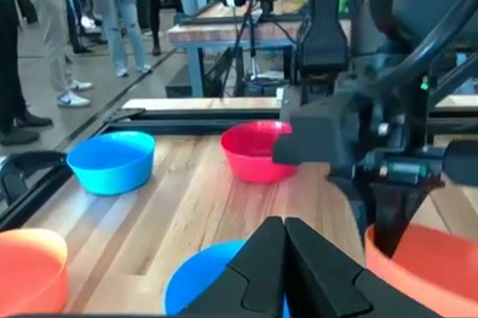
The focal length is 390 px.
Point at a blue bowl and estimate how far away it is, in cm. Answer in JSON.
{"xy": [125, 172], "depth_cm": 51.1}
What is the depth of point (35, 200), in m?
0.51
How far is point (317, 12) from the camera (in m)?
0.56
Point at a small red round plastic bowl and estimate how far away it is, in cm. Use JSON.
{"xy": [248, 140], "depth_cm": 59.5}
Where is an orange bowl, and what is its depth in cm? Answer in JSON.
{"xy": [1, 279], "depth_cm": 38.4}
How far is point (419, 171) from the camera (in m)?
0.26
